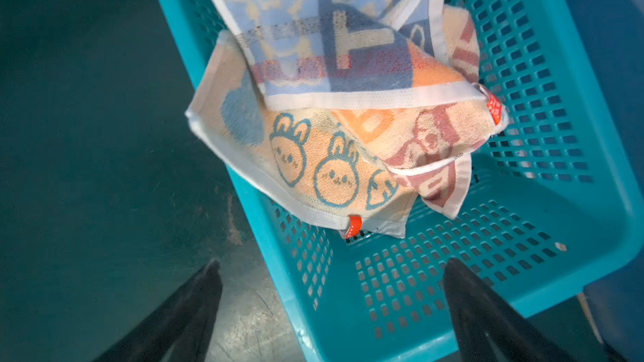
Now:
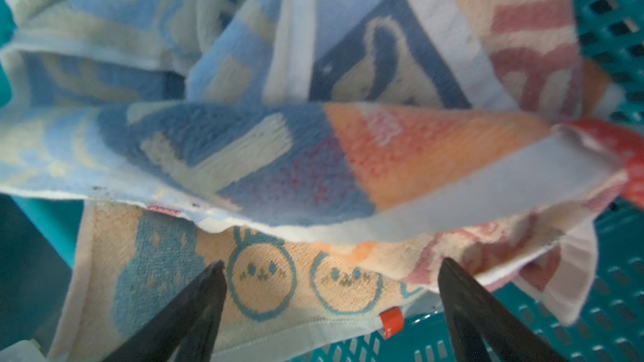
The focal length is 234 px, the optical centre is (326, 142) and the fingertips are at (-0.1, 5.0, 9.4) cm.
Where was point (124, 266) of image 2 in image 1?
[232, 89]
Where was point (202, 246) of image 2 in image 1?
[262, 114]
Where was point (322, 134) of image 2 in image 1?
[404, 44]
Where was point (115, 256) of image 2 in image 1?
[228, 80]
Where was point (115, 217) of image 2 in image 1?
[235, 58]
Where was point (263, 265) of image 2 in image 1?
[285, 154]
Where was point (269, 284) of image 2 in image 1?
[286, 167]
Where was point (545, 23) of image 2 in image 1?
[470, 61]
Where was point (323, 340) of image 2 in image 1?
[310, 220]
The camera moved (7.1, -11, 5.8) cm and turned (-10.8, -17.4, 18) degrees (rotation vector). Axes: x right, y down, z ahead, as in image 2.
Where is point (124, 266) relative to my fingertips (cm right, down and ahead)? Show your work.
Same point in image 1: (232, 89)
Lens distortion: small
Corrected for the turn = (232, 89) rotated by (10.8, 17.4, -18) degrees = (286, 68)
Shift in y = 68 - 266 = -198 px
Pixels from centre = 68 - 142 = -74 px
Depth = (focal length · move down - pixels from centre · move ahead) / shift = (234 · (-11) - (-74) · 5.8) / (-198) = (-2574 - (-429.2)) / (-198) = -2144.8 / (-198) = 10.8 cm
Right of the camera ≈ -9.4 cm
Down from the camera ≈ 5.4 cm
Offset = (right, down, depth) - fingertips = (-9.4, 5.4, 10.8) - (-0.1, 5.0, 9.4) = (-9.3, 0.4, 1.4) cm
Between the fingers? no
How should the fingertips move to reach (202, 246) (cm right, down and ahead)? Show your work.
Same point in image 1: (262, 114)
Lens distortion: small
Corrected for the turn = (262, 114) rotated by (10.8, 17.4, -18) degrees = (320, 81)
Shift in y = 81 - 246 = -165 px
Pixels from centre = 81 - 142 = -61 px
Depth = (focal length · move down - pixels from centre · move ahead) / shift = (234 · (-11) - (-61) · 5.8) / (-165) = (-2574 - (-353.8)) / (-165) = -2220.2 / (-165) = 13.5 cm
Right of the camera ≈ -7.2 cm
Down from the camera ≈ 5.7 cm
Offset = (right, down, depth) - fingertips = (-7.2, 5.7, 13.5) - (-0.1, 5.0, 9.4) = (-7.1, 0.7, 4.1) cm
Between the fingers? no
